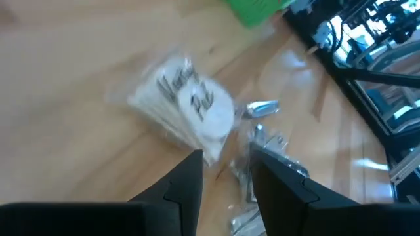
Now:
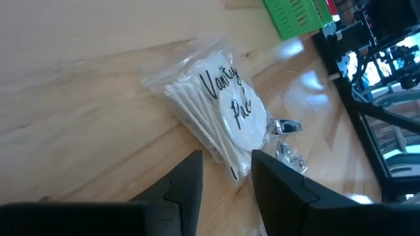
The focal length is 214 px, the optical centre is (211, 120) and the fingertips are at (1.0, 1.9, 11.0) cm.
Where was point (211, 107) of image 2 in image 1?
[173, 106]
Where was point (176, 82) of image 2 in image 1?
[136, 92]
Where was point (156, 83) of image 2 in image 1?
[120, 96]
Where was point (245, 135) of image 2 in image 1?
[210, 125]
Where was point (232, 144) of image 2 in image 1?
[198, 135]
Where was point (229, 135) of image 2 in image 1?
[193, 128]
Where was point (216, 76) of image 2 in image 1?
[173, 78]
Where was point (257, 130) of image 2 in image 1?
[223, 118]
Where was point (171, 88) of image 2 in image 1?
[132, 98]
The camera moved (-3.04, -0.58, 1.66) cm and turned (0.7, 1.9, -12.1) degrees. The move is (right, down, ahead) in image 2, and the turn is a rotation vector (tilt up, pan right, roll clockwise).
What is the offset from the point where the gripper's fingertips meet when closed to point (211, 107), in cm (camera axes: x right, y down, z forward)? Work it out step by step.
Match in image 1: (173, 106)
Lens distortion: small
With the camera's turn undone = (173, 106) rotated by (-0.7, -1.9, 12.1) degrees = (169, 100)
Shift in x = 169 - 211 = -42 px
Pixels from centre = 169 - 211 = -42 px
Depth = (focal length * move right - pixels from centre * move ahead) / shift = (214 * (-3.04) - (-42) * 1.66) / (-42) = (-650.56 - (-69.72)) / (-42) = -580.84 / (-42) = 13.8 cm
Right of the camera = (x - centre x) * depth / focal length = (211 - 211) * 13.8 / 214 = 0.0 cm
Down from the camera = (y - centre y) * depth / focal length = (107 - 120) * 13.8 / 214 = -0.8 cm
From the fingertips = (right, down, depth) - fingertips = (0.0, -0.8, 13.8) - (1.0, 1.9, 11.0) = (-1.0, -2.7, 2.8) cm
Would closing now pinch that exact spot? no
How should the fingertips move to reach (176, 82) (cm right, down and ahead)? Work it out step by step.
Match in image 1: (136, 92)
Lens distortion: small
With the camera's turn undone = (136, 92) rotated by (-0.7, -1.9, 12.1) degrees = (136, 78)
Shift in x = 136 - 176 = -40 px
Pixels from centre = 136 - 211 = -75 px
Depth = (focal length * move right - pixels from centre * move ahead) / shift = (214 * (-3.04) - (-75) * 1.66) / (-40) = (-650.56 - (-124.5)) / (-40) = -526.06 / (-40) = 13.2 cm
Right of the camera = (x - centre x) * depth / focal length = (176 - 211) * 13.2 / 214 = -2.2 cm
Down from the camera = (y - centre y) * depth / focal length = (82 - 120) * 13.2 / 214 = -2.3 cm
From the fingertips = (right, down, depth) - fingertips = (-2.2, -2.3, 13.2) - (1.0, 1.9, 11.0) = (-3.2, -4.2, 2.2) cm
Would closing now pinch that exact spot? no
